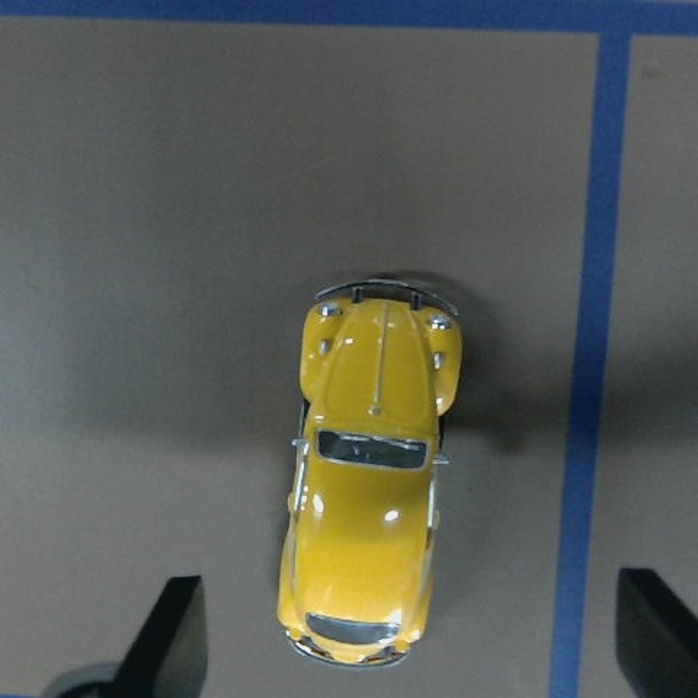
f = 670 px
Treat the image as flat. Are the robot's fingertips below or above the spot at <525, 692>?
Above.
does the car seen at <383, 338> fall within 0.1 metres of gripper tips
Yes.
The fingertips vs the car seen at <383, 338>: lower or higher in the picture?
Lower.
